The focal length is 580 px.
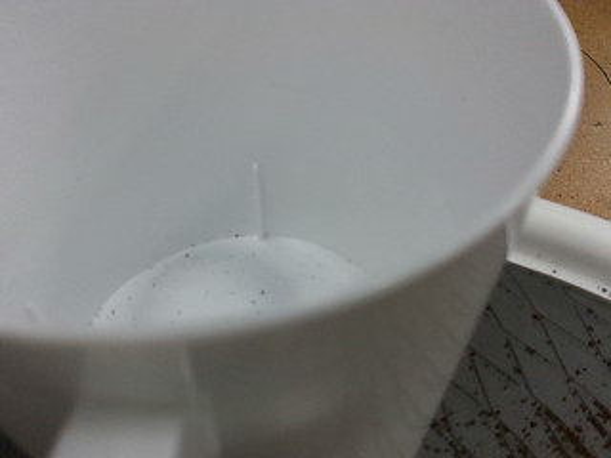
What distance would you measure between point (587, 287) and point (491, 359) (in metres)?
0.033

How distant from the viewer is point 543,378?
12.5 centimetres

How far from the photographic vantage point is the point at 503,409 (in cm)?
12.1

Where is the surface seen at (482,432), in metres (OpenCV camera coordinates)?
(0.033, 0.041, 0.117)

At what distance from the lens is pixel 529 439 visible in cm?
11.7

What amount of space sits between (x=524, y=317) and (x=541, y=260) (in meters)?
0.017

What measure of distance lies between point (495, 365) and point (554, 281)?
29mm

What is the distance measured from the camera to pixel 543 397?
0.123 metres

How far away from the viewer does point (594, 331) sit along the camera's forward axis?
0.133 meters

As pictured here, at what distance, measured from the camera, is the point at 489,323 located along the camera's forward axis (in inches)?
5.28

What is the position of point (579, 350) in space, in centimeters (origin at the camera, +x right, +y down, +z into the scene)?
(5.8, 2.7, 13.0)

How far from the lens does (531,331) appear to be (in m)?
0.133

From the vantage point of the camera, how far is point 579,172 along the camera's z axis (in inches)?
17.73

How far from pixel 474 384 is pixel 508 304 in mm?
24

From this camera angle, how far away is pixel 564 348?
13.1 centimetres

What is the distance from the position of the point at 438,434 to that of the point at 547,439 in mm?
21

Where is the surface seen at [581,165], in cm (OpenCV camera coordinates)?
(20.7, -4.9, 45.7)
